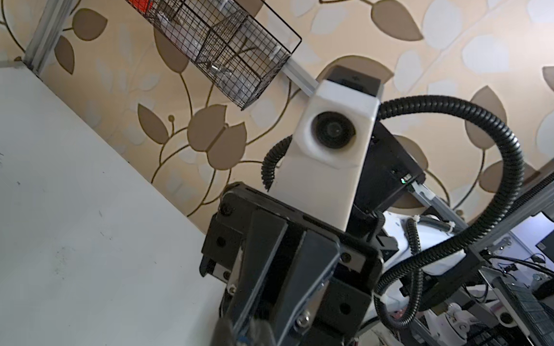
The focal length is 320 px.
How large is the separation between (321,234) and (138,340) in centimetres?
45.3

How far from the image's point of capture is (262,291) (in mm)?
153

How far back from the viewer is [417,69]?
0.660 metres

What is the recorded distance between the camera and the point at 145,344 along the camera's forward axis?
500mm

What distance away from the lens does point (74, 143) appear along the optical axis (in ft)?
2.174

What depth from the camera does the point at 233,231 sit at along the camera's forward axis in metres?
0.196

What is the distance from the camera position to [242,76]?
0.548 meters

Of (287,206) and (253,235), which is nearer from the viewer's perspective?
(253,235)

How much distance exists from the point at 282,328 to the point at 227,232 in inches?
2.95

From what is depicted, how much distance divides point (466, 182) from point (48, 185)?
32.47 inches

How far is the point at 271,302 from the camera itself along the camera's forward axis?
15.3 centimetres

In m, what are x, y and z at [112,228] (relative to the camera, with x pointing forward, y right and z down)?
(0.594, -0.318, 0.098)

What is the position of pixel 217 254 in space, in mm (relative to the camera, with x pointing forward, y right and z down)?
(203, -38, 47)

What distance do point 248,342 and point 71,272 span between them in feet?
1.710

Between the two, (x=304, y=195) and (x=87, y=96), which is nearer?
(x=304, y=195)

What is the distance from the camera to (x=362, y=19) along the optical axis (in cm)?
64.4

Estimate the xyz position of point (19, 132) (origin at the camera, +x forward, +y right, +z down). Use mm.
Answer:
(576, -503, -73)

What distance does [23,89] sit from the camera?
0.655 metres

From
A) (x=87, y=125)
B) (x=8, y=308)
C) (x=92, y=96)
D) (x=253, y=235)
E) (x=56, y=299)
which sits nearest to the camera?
(x=253, y=235)

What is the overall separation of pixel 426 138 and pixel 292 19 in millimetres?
361

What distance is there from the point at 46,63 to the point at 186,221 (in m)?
0.530

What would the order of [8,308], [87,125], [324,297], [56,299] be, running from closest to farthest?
[324,297] → [8,308] → [56,299] → [87,125]
